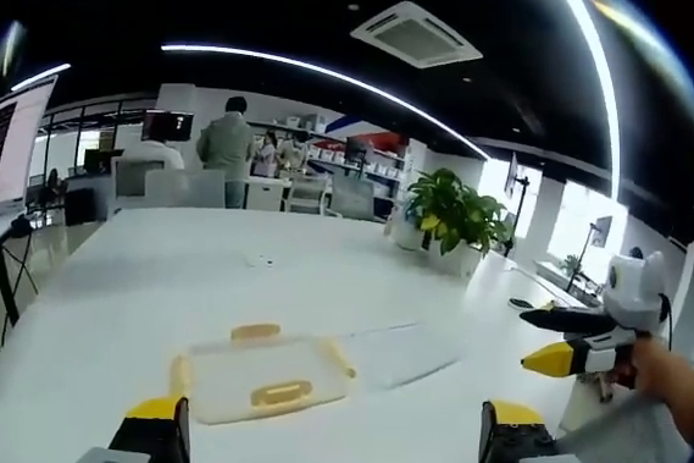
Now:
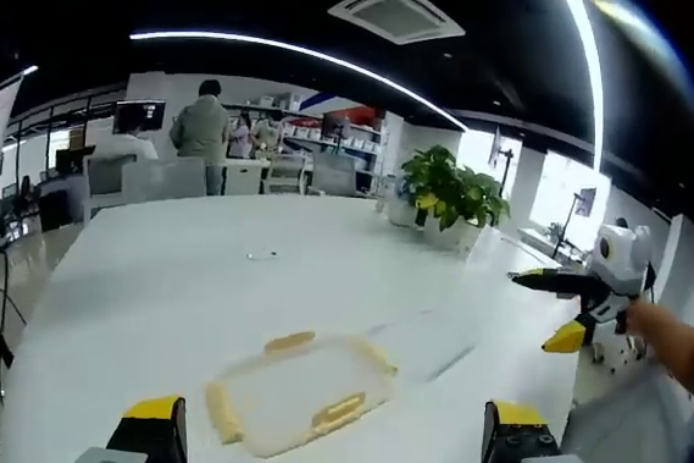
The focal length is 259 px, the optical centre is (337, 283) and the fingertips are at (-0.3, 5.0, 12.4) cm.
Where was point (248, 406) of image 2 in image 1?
[204, 380]
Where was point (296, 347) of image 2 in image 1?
[262, 339]
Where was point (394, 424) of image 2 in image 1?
[341, 420]
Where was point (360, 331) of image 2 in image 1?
[332, 335]
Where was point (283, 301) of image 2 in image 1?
[266, 301]
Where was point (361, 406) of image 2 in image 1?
[307, 396]
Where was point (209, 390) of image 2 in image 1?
[175, 361]
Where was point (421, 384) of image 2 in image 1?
[381, 389]
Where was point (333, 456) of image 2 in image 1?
[270, 436]
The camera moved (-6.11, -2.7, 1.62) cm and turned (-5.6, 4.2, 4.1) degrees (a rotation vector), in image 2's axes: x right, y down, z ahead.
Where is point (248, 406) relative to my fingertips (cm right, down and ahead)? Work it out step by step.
Same point in image 1: (204, 380)
Lens distortion: too large to triangulate
Estimated depth ≈ 21.3 cm
Right of the camera ≈ -8.4 cm
Down from the camera ≈ 11.6 cm
From the fingertips = (right, down, depth) - fingertips = (-8.4, 11.6, 21.3) - (-0.3, 5.0, 12.4) = (-8.1, 6.6, 8.9) cm
Between the fingers? no
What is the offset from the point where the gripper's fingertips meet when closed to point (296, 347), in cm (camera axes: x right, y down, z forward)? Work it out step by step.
Same point in image 1: (262, 339)
Lens distortion: small
Corrected for the turn = (262, 339) rotated by (5.6, -4.2, -4.1) degrees = (246, 320)
Parallax in x = 246 - 296 = -50 px
Pixels from centre = 246 - 337 = -91 px
Depth = (focal length × move right - pixels from centre × move ahead) / parallax = (259 × (-6.11) - (-91) × 1.62) / (-50) = (-1582.49 - (-147.42)) / (-50) = -1435.07 / (-50) = 28.7 cm
Right of the camera ≈ -4.6 cm
Down from the camera ≈ 7.3 cm
From the fingertips = (right, down, depth) - fingertips = (-4.6, 7.3, 28.7) - (-0.3, 5.0, 12.4) = (-4.3, 2.3, 16.3) cm
Between the fingers? no
